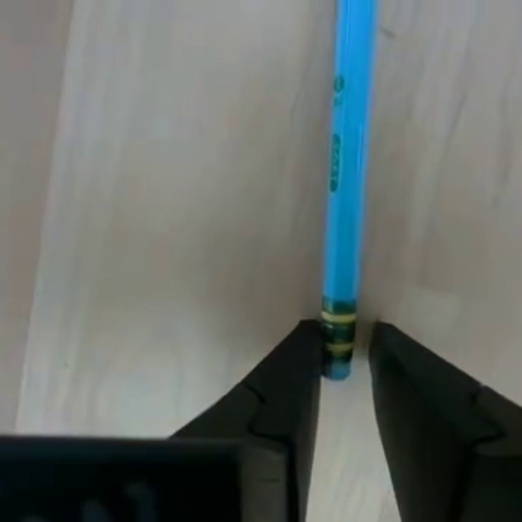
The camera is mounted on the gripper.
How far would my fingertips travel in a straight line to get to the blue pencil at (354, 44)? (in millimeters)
around 64 millimeters
